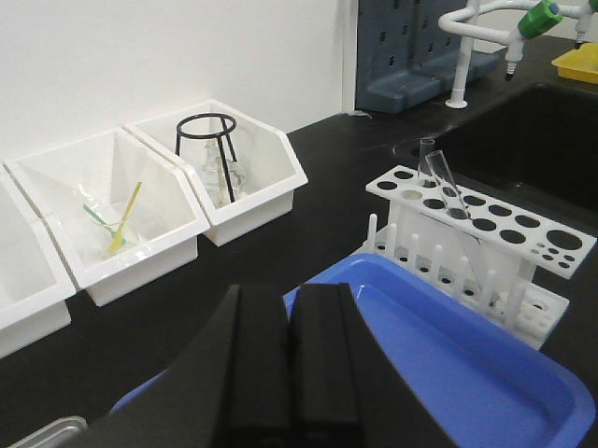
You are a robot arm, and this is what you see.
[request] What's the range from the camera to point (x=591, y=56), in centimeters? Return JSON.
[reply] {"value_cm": 114.6}
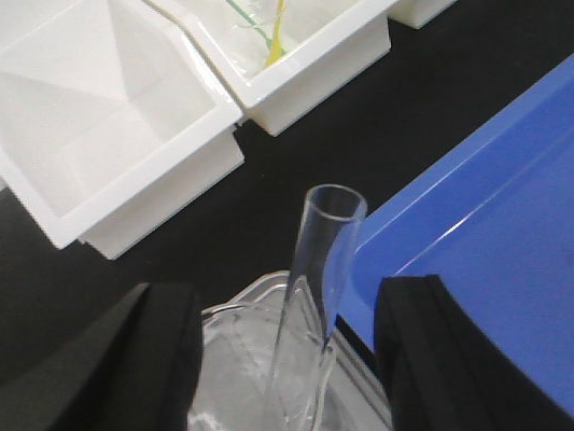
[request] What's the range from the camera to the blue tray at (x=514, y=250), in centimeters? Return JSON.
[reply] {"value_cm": 29.5}
